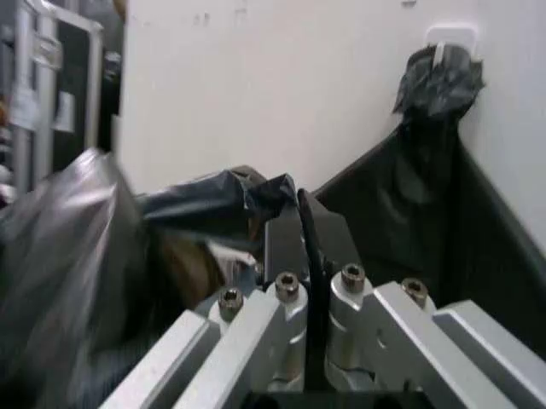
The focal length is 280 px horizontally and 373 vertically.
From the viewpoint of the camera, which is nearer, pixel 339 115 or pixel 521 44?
pixel 521 44

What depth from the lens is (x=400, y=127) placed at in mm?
313

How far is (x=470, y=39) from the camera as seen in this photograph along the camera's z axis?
0.284 metres

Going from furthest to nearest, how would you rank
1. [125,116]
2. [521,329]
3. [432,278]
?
[125,116]
[432,278]
[521,329]

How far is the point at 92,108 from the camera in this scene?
1.052 metres

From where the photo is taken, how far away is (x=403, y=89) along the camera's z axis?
288 millimetres

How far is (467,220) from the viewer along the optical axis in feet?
0.864

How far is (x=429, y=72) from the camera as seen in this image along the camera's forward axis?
0.896 ft

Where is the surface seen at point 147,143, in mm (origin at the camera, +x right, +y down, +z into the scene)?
(-295, -117, 672)

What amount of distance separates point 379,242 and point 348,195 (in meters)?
0.054

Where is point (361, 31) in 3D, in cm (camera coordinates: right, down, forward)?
(11.9, -17.0, 35.3)

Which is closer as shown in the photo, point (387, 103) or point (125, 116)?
point (387, 103)

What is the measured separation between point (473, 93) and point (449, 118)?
0.95 inches

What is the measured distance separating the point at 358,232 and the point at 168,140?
45.9 cm

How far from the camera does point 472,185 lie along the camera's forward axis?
260mm

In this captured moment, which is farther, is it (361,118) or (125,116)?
(125,116)

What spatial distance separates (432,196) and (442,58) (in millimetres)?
104

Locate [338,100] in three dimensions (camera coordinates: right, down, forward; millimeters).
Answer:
(94, -109, 375)

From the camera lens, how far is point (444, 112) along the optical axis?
0.881 ft

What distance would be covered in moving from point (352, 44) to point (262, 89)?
0.154 meters

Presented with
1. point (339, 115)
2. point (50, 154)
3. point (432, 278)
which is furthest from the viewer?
point (50, 154)

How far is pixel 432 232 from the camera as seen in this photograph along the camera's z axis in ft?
0.957

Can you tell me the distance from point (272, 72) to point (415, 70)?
224mm
